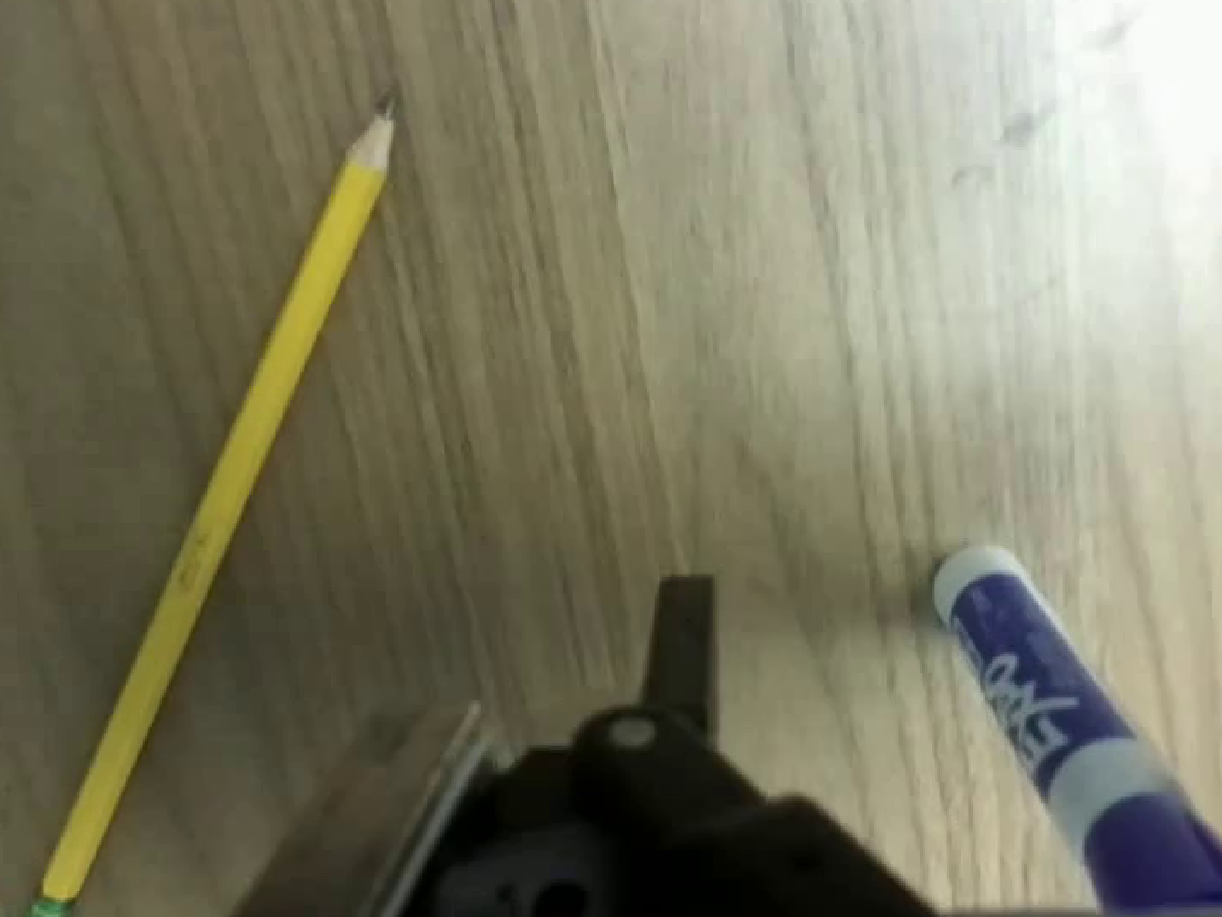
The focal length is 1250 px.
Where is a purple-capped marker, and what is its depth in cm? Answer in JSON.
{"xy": [1120, 784], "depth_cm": 15.1}
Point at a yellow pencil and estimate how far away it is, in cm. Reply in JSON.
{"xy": [347, 212], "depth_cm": 22.0}
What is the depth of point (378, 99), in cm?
21.6
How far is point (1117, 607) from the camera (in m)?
0.246
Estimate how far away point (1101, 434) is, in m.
0.236
